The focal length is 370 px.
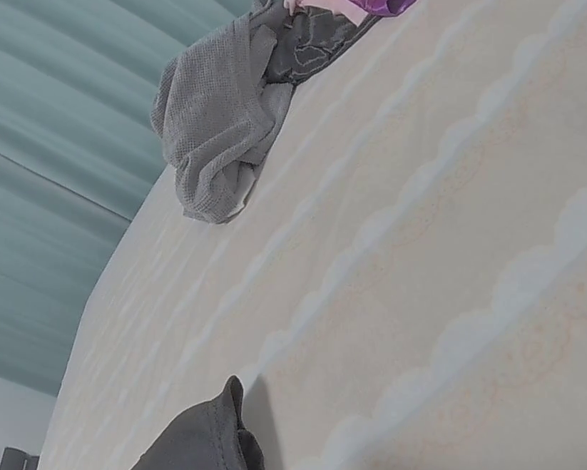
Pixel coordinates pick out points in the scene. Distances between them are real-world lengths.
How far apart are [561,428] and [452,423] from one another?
0.109ft

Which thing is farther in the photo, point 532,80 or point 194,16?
point 194,16

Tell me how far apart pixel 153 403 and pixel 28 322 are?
214.8cm

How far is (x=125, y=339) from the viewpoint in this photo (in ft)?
1.593

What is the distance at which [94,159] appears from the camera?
59.37 inches

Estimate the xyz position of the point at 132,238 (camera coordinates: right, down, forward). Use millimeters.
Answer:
(-476, 0, 1051)

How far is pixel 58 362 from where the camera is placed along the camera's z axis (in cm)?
204.5

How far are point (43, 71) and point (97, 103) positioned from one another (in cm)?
25.8

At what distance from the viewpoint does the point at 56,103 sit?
1355 millimetres

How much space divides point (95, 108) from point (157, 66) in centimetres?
31.0

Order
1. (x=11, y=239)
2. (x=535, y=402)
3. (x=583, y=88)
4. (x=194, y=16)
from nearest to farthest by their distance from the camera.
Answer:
(x=535, y=402), (x=583, y=88), (x=194, y=16), (x=11, y=239)

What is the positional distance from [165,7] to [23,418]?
253.2 centimetres

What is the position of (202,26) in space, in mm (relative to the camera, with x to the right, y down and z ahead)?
(-342, -812, 1350)

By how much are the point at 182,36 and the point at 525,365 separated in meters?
1.577

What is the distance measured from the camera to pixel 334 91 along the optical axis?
317 mm

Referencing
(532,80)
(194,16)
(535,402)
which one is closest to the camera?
(535,402)

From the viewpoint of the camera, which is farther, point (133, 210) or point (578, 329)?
point (133, 210)

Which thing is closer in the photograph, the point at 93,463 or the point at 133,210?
the point at 93,463

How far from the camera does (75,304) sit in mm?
1852

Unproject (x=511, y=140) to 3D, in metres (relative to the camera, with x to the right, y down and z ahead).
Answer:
(0.087, -0.040, 0.138)

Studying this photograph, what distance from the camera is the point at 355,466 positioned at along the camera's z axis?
11.4 cm

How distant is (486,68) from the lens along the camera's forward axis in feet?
0.565

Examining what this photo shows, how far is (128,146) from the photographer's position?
4.975 feet
